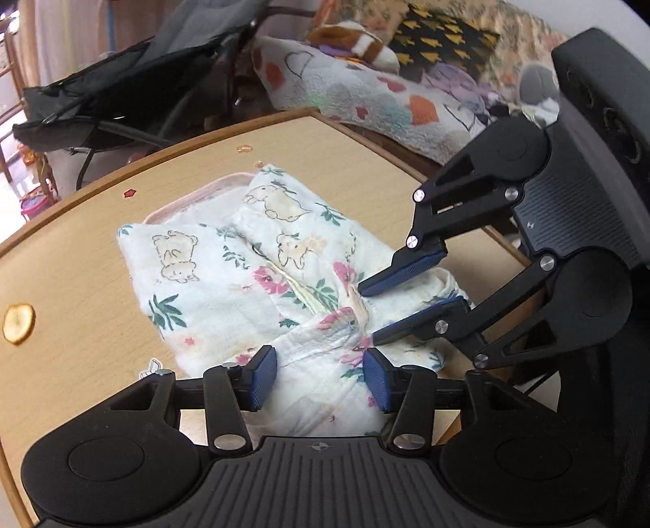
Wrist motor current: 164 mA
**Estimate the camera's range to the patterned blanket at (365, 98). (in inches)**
31.2 inches.

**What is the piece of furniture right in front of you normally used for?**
It is a table, used for putting things on or working at.

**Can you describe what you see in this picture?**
Black gripper jaws with blue tips are around a crumpled white cloth printed with flowers and animals on a wooden table, with a dark folding seat and patterned fabrics in the background.

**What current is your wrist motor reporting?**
164 mA

